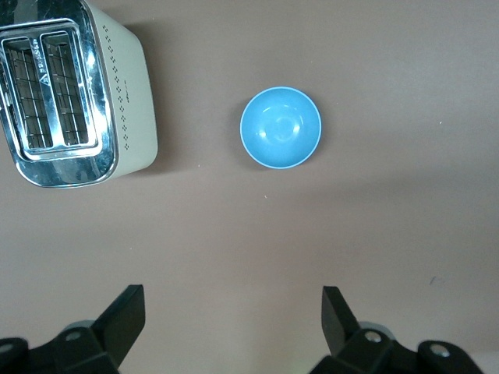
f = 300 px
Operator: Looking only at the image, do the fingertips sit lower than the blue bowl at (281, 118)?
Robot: Yes.
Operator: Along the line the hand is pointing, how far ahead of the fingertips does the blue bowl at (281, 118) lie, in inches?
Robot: About 15.3 in.
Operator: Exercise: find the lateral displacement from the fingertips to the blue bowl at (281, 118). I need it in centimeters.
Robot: 6.3 cm right.
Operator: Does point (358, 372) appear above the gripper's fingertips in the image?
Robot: No.
